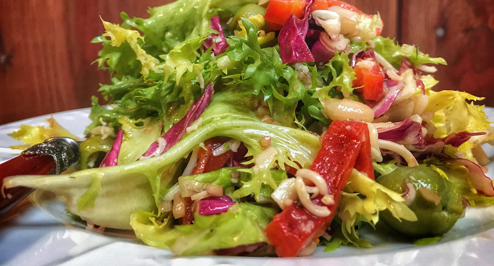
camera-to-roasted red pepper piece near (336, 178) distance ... 0.095 meters
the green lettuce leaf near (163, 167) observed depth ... 0.108 meters
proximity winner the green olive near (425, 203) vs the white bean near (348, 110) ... The green olive
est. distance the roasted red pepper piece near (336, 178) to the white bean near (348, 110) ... 0.031 meters
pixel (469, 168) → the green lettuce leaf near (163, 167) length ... 0.097 meters
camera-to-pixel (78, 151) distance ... 0.139 meters
